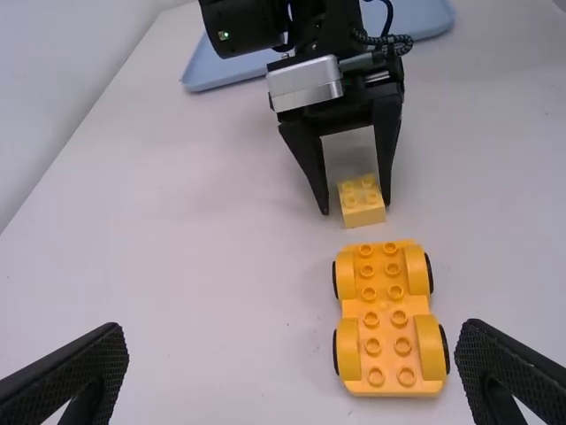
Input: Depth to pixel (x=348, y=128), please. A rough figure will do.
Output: 10in.
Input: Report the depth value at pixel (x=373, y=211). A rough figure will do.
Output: 10in.
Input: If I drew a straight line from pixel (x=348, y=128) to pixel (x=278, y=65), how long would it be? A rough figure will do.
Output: 3in.
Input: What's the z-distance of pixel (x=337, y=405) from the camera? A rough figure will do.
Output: 8in.
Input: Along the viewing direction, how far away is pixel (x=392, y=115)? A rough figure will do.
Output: 9in.
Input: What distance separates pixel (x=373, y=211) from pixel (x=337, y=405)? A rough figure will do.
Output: 5in.
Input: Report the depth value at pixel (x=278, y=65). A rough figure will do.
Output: 8in.
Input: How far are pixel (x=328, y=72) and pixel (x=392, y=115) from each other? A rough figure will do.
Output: 3in.
